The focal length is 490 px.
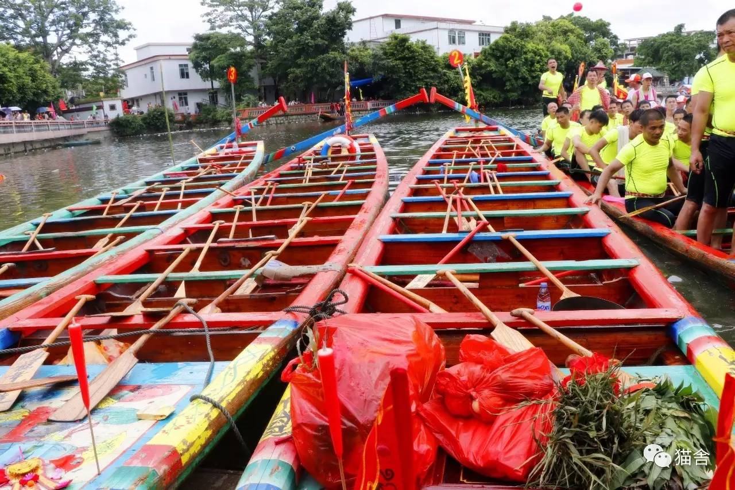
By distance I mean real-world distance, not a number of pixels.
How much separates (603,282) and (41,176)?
721 inches

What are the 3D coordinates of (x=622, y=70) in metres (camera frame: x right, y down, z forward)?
(26.54, -18.13, 50.62)

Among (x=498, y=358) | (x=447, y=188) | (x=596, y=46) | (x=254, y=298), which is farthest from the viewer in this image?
(x=596, y=46)

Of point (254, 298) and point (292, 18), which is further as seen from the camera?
point (292, 18)

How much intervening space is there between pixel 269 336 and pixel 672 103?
10.4 m

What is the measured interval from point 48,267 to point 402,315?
13.0 ft

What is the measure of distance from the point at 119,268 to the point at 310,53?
103 feet

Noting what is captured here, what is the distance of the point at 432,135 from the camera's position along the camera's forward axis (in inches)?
812

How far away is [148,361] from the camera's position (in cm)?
300

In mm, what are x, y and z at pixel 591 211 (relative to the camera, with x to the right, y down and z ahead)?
(2061, -306, 4465)

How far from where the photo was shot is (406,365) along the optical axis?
5.53ft

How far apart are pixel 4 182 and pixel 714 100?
18693mm

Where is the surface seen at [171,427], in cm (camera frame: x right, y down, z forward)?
(-77, 71, 190)

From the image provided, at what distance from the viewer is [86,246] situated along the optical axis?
5172 mm

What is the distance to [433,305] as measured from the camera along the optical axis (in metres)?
2.73

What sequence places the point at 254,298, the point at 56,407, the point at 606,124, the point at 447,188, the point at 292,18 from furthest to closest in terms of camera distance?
the point at 292,18
the point at 606,124
the point at 447,188
the point at 254,298
the point at 56,407

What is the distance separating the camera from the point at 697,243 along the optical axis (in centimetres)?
414

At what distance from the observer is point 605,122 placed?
7031mm

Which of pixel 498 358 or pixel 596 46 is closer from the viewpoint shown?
pixel 498 358

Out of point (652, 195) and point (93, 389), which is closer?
point (93, 389)

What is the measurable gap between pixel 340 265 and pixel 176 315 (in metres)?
1.19

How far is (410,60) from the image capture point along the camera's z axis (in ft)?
114

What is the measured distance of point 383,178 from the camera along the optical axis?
682cm
